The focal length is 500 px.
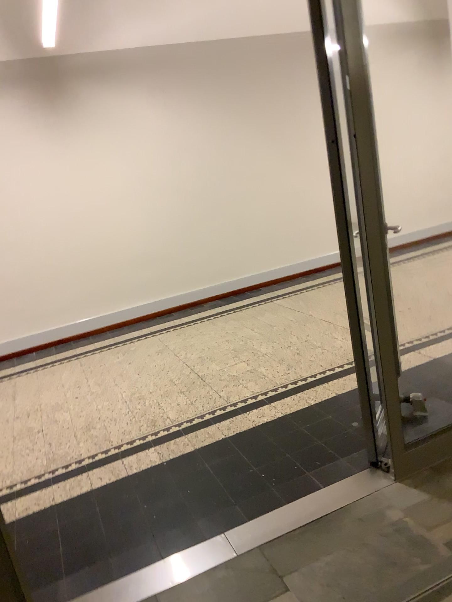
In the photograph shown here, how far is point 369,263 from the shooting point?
209 cm

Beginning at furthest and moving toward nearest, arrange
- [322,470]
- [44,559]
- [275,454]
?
[275,454], [322,470], [44,559]

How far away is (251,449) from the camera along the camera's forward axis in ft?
9.17

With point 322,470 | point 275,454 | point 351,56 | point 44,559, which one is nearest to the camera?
point 351,56

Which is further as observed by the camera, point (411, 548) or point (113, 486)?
point (113, 486)

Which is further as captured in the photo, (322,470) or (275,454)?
(275,454)

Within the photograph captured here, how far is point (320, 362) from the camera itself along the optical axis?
380cm

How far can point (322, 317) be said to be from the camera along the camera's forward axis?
477 cm

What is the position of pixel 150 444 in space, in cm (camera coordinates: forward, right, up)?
(308, -46, -92)

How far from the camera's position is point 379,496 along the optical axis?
7.27ft

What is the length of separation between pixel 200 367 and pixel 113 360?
3.57ft

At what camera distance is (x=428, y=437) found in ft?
8.30

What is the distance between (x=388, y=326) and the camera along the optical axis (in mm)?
2252

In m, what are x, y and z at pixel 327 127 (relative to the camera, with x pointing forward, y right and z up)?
(2.09, 0.43, 0.70)

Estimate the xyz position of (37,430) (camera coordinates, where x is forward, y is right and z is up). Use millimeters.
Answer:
(3617, -1353, -984)

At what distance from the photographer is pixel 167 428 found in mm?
3242

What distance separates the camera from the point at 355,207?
6.76ft

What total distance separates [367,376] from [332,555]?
33.1 inches

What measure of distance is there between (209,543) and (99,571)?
1.57 ft

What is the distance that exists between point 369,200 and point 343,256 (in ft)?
0.92

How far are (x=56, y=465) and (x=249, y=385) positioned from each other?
4.56 feet

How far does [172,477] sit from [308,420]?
0.87 metres
